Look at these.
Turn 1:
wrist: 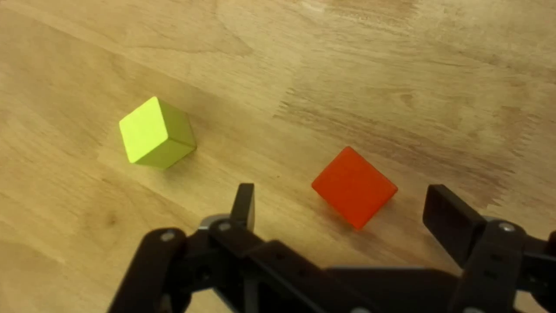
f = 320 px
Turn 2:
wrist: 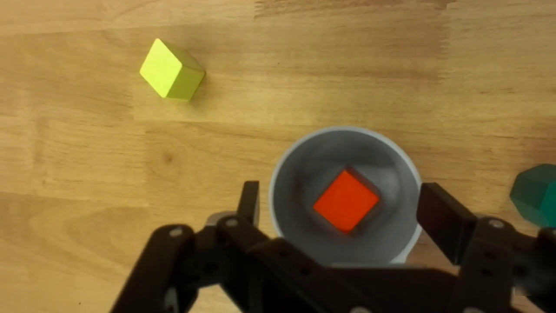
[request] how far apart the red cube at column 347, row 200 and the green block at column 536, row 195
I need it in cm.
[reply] 10.4
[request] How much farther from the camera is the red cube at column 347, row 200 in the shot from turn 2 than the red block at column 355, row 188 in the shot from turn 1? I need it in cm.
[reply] 4.3
